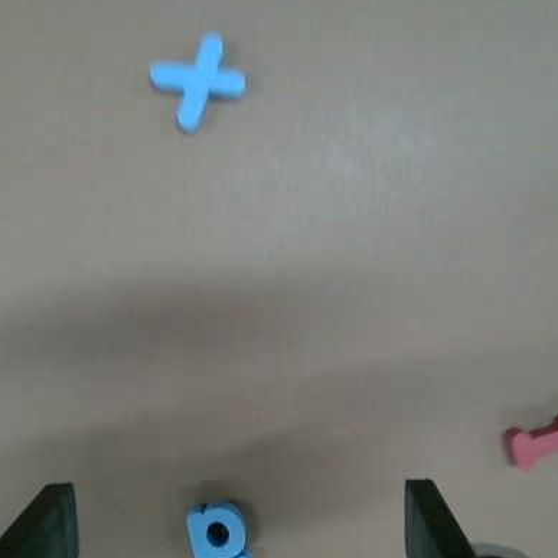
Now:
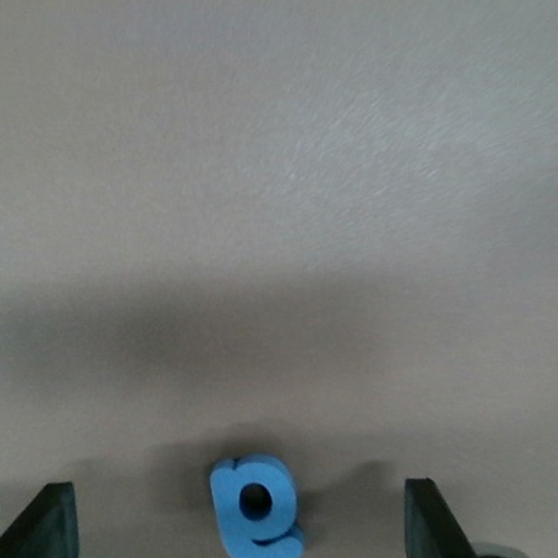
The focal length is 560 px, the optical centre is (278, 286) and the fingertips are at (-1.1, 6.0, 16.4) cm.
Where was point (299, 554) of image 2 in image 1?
out of view
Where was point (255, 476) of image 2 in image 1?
[217, 517]
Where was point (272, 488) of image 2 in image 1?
[229, 525]
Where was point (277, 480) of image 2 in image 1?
[232, 520]
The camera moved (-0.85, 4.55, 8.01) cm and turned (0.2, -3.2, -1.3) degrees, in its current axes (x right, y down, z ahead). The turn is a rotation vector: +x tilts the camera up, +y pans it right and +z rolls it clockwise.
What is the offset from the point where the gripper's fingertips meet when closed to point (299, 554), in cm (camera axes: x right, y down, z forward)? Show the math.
Same point in image 1: out of view, so can't triangulate
Depth by eye ≈ 16.4 cm
Right of the camera = (x - centre x) × depth / focal length = (299 - 278) × 16.4 / 560 = 0.6 cm
Down from the camera = (y - centre y) × depth / focal length = (554 - 286) × 16.4 / 560 = 7.8 cm
From the fingertips = (right, down, depth) - fingertips = (0.6, 7.8, 16.4) - (-1.1, 6.0, 16.4) = (1.7, 1.8, 0.0) cm
If I closed now, would that point be between the fingertips? no
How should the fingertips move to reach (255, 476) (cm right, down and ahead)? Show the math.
Same point in image 1: (217, 517)
Lens distortion: small
With the camera's turn undone = (217, 517) rotated by (-0.2, 3.2, 1.3) degrees = (243, 517)
Parallax in y = 517 - 476 = 41 px
Pixels from centre = 517 - 286 = 231 px
Depth = (focal length × move down - pixels from centre × move ahead) / parallax = (560 × 4.55 - 231 × 8.01) / 41 = (2548 - 1850.31) / 41 = 697.69 / 41 = 17.0 cm
Right of the camera = (x - centre x) × depth / focal length = (255 - 278) × 17.0 / 560 = -0.7 cm
Down from the camera = (y - centre y) × depth / focal length = (476 - 286) × 17.0 / 560 = 5.8 cm
From the fingertips = (right, down, depth) - fingertips = (-0.7, 5.8, 17.0) - (-1.1, 6.0, 16.4) = (0.4, -0.2, 0.6) cm
If I closed now, would that point be between the fingertips? maybe
